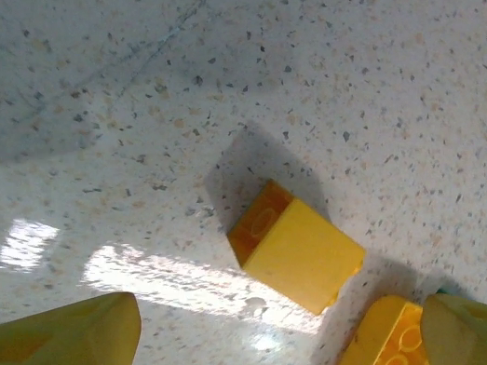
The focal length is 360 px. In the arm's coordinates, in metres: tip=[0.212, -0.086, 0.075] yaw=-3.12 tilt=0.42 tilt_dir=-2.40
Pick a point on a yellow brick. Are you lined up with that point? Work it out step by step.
Yellow brick: at (297, 253)
Spot straight below the gripper: (247, 261)
Offset right in the picture ≈ 0.018 m
Offset up in the picture ≈ 0.001 m
Picture right, in the arm's axes = (cos(yaw), sin(yaw)) = (cos(-3.12), sin(-3.12)) = (-1.000, -0.022)
Picture up, in the arm's axes = (-sin(yaw), cos(yaw)) = (0.022, -1.000)
Move = offset right × picture right + offset up × picture up = 0.018 × (-1.000, -0.022) + 0.001 × (0.022, -1.000) = (-0.018, -0.001) m
Target = tip + move = (0.212, -0.086) + (-0.018, -0.001) = (0.194, -0.087) m
Distance to move = √((-0.018)² + (-0.001)²) = 0.018 m
Lined up (within 0.02 m)? 0.018 < 0.02, so yes
